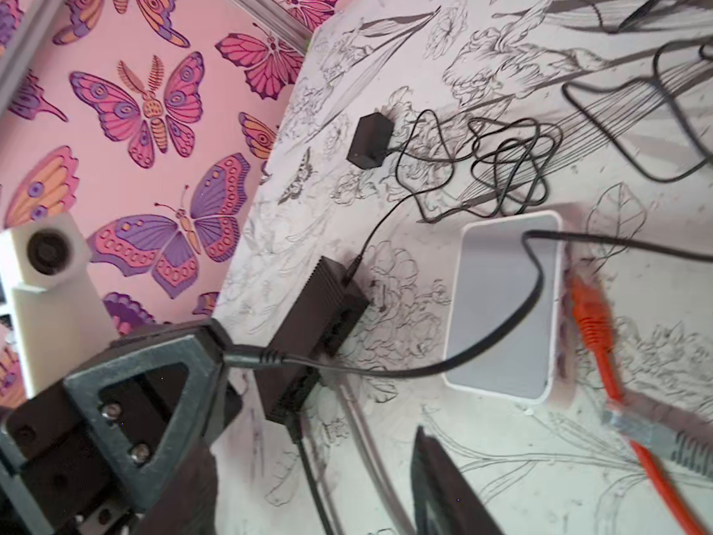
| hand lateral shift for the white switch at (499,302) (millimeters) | 114 to the right |
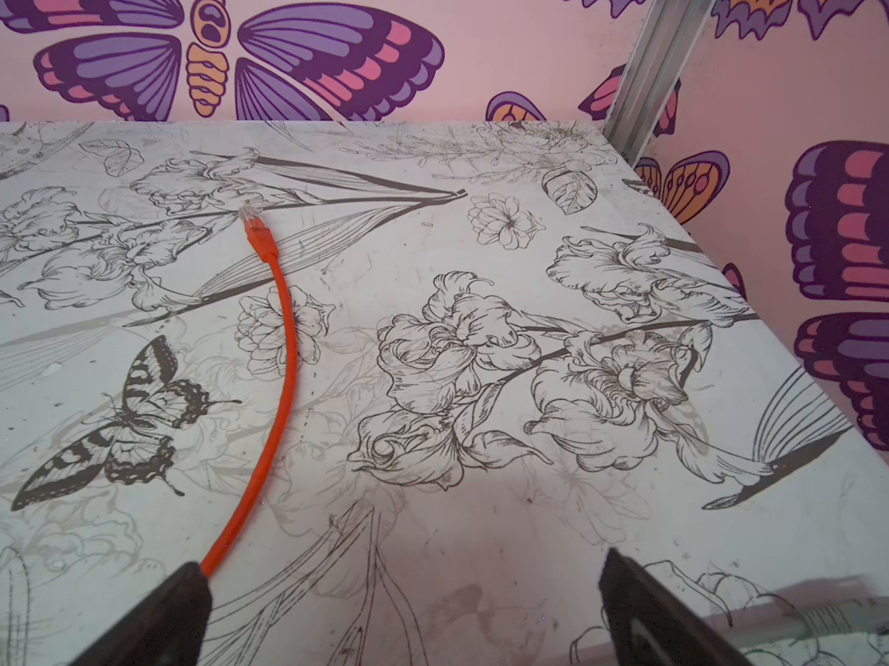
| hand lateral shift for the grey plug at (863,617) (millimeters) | 177 to the right |
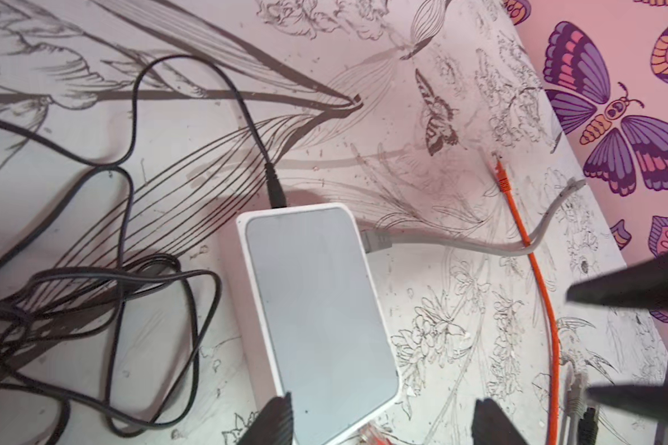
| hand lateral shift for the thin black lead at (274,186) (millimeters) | 55 to the left |
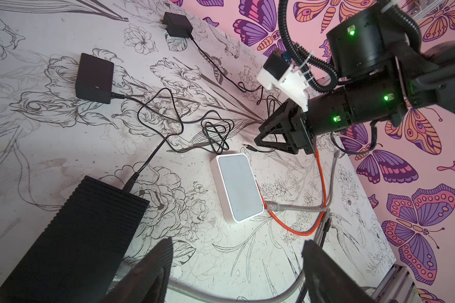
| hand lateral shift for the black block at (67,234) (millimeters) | 145 to the left |
